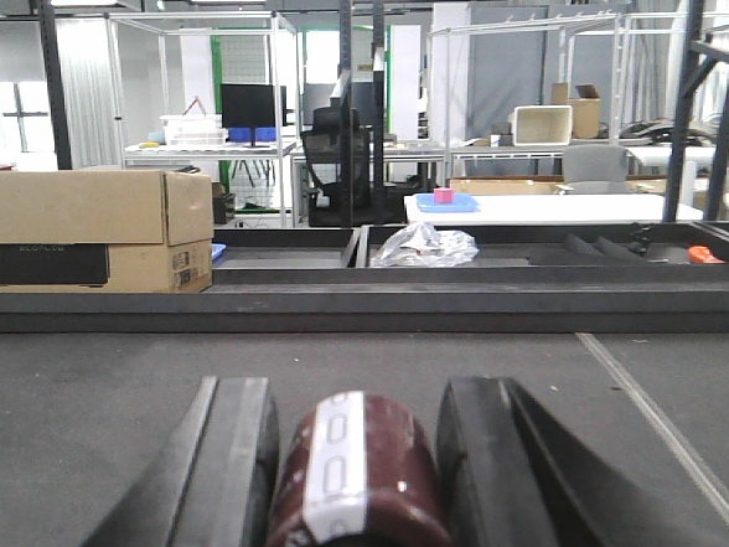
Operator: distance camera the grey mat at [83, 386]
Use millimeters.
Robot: 903 mm
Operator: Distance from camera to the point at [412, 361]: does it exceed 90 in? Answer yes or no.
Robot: no
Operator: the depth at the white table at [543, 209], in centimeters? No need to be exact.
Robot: 221 cm
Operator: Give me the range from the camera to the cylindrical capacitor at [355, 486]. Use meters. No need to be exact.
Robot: 0.08 m
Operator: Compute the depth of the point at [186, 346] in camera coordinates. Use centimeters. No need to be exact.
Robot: 103 cm
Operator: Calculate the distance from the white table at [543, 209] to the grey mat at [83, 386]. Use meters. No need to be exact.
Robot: 1.73 m
